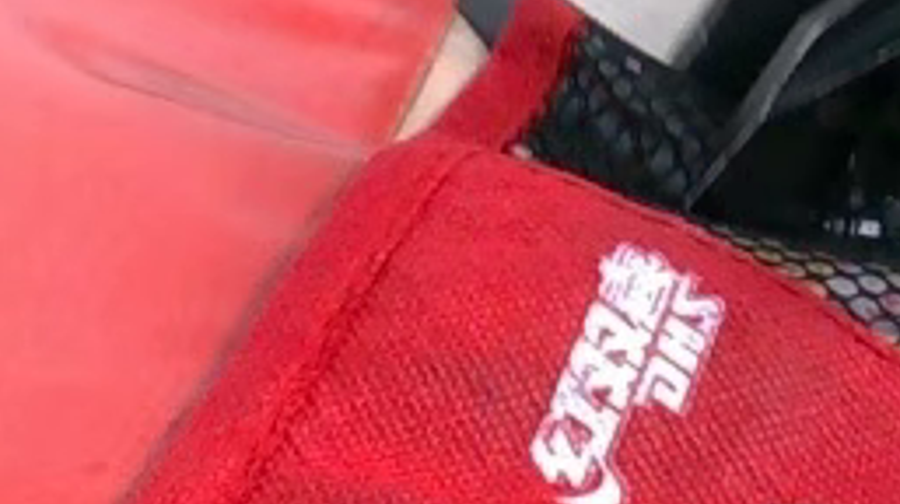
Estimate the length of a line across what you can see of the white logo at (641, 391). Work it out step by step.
Real size ~ 1.4 cm
Endpoints: (569, 364), (684, 408)
Size in pixels = sqrt((684 - 569)**2 + (408 - 364)**2) = 123 px
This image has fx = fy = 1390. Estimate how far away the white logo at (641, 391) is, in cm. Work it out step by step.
Depth = focal length * real size / size in pixels = 1390 * 1.4 / 123 = 15.8 cm
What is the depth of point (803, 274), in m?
0.18
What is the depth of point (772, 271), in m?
0.17
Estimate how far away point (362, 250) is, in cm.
15.2
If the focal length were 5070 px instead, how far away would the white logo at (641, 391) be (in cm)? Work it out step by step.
Depth = focal length * real size / size in pixels = 5070 * 1.4 / 123 = 57.7 cm
